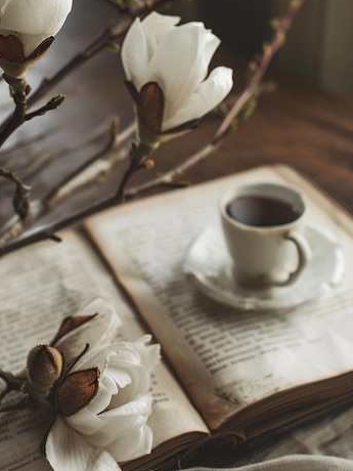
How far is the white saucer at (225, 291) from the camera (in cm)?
81.9
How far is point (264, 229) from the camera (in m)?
0.80
